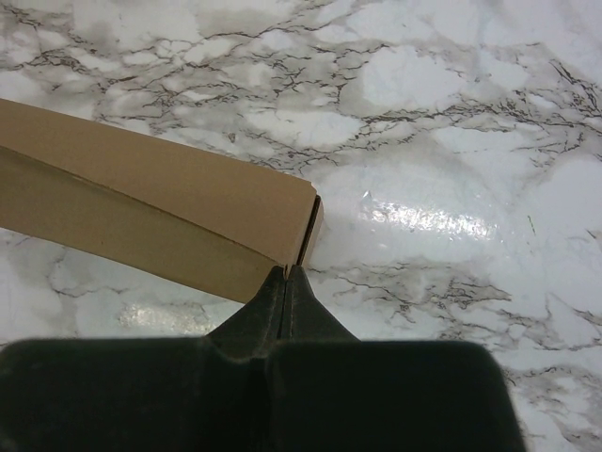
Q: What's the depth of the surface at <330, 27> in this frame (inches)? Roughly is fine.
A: 10 inches.
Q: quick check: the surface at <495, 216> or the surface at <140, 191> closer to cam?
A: The surface at <140, 191>.
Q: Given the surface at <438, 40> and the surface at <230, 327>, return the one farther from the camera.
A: The surface at <438, 40>.
